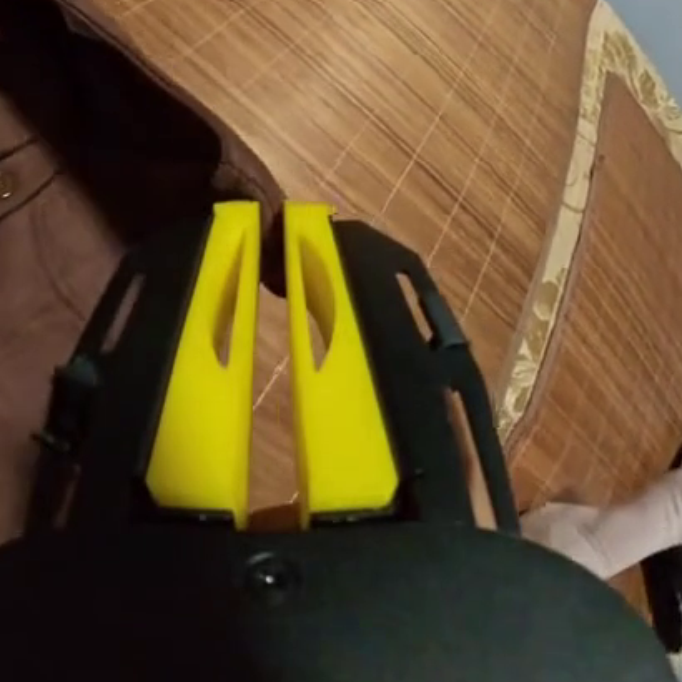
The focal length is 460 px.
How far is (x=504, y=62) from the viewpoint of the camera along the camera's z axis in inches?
27.02

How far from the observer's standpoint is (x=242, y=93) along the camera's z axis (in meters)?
0.44

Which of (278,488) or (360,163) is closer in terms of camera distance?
(278,488)

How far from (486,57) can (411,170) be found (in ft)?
1.08

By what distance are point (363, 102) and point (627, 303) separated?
597 millimetres

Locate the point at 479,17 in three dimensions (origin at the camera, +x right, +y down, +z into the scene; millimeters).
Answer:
(271, -559, 680)

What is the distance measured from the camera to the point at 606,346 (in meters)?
0.70

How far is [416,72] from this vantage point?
57.3 cm

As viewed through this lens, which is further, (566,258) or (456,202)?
(566,258)

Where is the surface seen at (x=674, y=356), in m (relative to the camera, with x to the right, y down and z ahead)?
(0.693, 0.070, 0.850)

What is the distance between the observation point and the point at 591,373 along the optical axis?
67.3cm

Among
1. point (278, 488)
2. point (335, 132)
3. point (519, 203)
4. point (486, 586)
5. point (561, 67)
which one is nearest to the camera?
point (486, 586)

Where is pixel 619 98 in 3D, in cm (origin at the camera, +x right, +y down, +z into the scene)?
(70.0, -53.5, 91.7)

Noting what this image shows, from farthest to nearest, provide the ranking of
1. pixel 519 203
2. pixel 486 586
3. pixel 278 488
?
pixel 519 203 → pixel 278 488 → pixel 486 586

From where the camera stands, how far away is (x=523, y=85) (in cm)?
70.0

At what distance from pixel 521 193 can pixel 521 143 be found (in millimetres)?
95

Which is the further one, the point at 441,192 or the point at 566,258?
the point at 566,258

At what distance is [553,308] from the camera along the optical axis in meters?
0.64

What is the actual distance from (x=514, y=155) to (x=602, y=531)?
0.53m

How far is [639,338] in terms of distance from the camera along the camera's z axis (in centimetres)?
77.2

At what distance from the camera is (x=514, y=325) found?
0.59 meters

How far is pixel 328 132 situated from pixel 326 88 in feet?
0.20

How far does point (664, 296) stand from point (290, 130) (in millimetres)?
848
